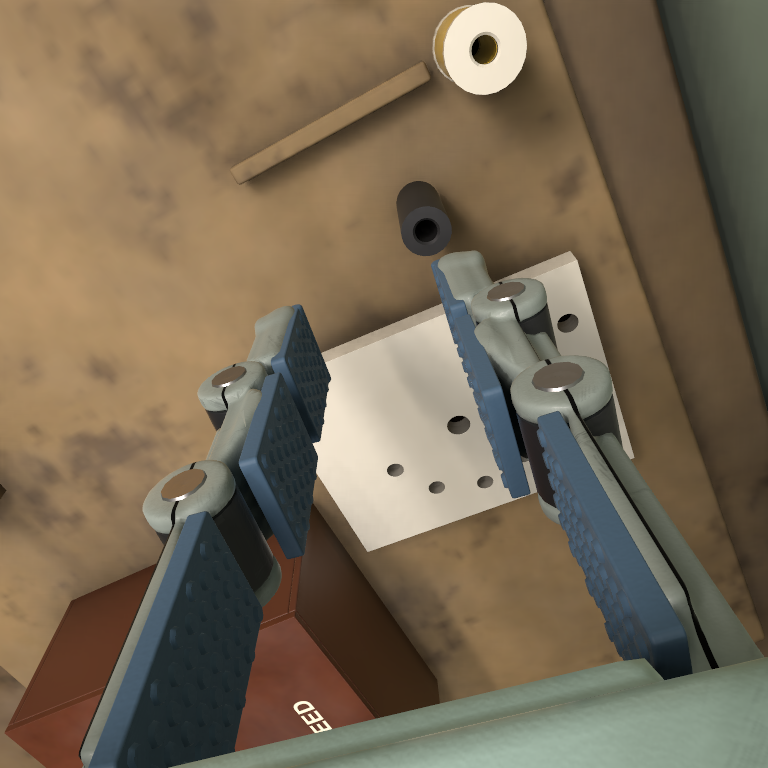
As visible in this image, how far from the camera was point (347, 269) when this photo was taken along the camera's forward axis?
24.7 cm

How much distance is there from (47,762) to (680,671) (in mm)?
280

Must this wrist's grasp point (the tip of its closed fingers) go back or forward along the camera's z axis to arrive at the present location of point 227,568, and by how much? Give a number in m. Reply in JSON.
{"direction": "back", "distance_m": 0.058}

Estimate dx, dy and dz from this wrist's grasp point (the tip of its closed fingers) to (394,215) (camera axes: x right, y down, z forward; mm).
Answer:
(4, -51, 68)

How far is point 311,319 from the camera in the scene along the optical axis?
255mm

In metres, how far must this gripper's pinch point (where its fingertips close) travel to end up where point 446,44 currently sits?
0.085

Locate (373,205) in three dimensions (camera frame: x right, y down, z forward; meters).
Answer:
(-0.004, -0.061, 0.236)

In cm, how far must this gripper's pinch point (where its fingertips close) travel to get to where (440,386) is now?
8.6

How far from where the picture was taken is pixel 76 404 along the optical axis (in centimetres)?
27.0

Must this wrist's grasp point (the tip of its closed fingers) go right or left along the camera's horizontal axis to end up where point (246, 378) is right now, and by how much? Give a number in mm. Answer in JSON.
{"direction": "left", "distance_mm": 29}

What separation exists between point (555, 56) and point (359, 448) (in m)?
0.151

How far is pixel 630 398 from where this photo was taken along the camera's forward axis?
0.900 feet

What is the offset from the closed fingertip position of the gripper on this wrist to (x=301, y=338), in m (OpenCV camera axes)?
(-0.020, -0.005, 0.007)

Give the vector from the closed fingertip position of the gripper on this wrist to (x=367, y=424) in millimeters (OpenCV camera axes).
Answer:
(-5, 22, 90)

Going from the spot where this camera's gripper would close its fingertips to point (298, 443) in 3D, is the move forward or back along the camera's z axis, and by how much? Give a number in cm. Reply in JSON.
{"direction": "back", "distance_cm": 2.3}

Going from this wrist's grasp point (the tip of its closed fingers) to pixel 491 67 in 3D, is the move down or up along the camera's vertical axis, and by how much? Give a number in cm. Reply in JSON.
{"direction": "up", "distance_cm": 7.8}

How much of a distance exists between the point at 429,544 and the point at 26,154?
217mm

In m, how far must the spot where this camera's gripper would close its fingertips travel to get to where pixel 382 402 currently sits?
0.086

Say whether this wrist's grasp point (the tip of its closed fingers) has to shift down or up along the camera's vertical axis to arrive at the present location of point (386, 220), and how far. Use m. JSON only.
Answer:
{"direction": "up", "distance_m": 0.050}

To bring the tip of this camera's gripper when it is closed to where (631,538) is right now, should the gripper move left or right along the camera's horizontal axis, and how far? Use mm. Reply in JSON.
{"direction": "right", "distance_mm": 29}
